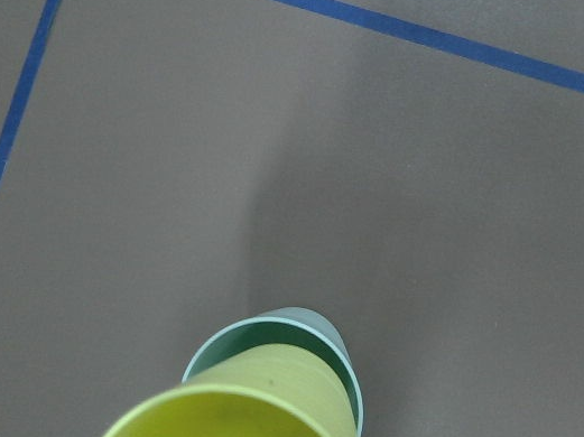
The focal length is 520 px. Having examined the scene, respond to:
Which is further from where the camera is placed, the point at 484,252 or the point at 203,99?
the point at 203,99

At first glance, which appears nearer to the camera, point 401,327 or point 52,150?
point 401,327

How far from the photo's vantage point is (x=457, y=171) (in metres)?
0.284

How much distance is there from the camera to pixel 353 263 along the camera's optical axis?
29.2 cm

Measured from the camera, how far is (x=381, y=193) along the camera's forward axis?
0.951 feet

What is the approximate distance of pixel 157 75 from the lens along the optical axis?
306mm

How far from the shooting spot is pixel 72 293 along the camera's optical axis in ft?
1.030

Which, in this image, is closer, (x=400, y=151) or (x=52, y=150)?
(x=400, y=151)

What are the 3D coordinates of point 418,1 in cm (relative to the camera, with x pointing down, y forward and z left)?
(-12.3, 28.6, -7.2)

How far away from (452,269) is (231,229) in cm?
12.7

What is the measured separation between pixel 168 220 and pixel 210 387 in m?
0.169

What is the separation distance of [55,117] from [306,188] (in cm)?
15.7

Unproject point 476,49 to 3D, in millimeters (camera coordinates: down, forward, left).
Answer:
(-95, 283, -104)

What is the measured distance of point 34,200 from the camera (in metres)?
0.317

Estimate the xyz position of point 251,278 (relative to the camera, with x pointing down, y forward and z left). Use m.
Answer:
(0.034, 0.300, 0.023)

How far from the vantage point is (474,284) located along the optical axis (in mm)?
283

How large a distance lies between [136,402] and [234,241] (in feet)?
0.365

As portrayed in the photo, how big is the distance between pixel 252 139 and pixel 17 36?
159mm

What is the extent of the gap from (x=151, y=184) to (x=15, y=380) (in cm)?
14.4

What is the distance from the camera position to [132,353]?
309 millimetres

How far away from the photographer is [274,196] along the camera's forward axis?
0.298 metres
